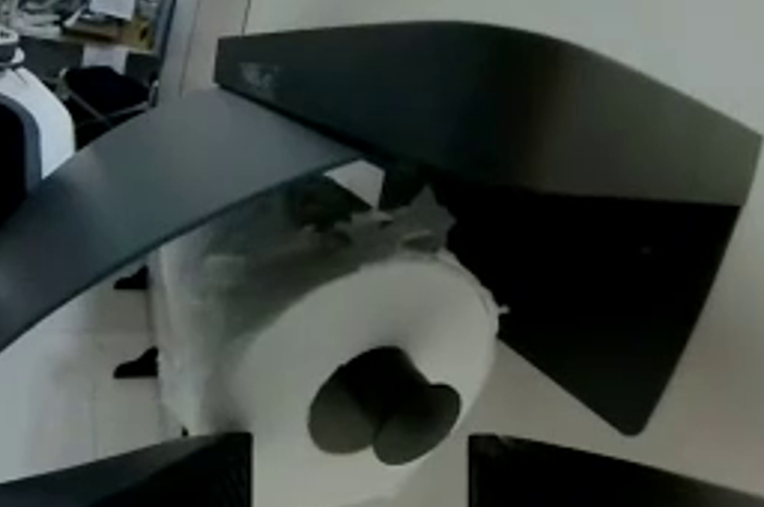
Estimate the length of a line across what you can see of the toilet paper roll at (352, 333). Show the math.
Physical span ≈ 7.9 cm
Edge pixels: (180, 419), (471, 274)
Span in pixels = √((471 − 180)² + (419 − 274)²) = 325 px
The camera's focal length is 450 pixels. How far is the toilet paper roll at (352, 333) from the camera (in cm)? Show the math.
Depth = focal length × physical span / span in pixels = 450 × 7.9 / 325 = 10.9 cm
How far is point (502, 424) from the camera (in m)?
0.169
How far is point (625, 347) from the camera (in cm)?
12.8
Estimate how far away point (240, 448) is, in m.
0.091
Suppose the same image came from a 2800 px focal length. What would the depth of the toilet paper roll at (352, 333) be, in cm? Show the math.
Depth = focal length × physical span / span in pixels = 2800 × 7.9 / 325 = 68.1 cm
